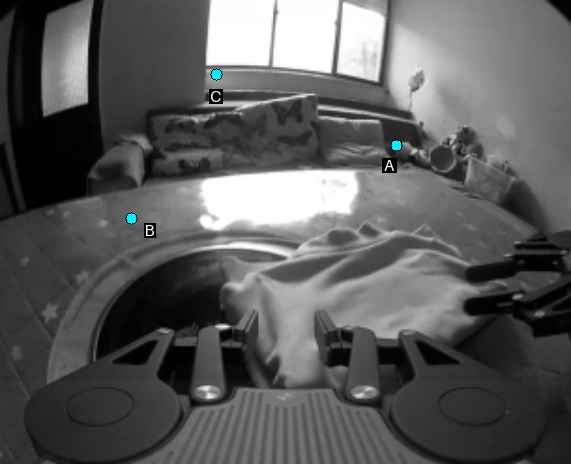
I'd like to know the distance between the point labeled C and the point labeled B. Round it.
roughly 2.3 metres

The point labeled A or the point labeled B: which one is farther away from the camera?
the point labeled A

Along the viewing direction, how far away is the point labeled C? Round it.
roughly 2.1 metres

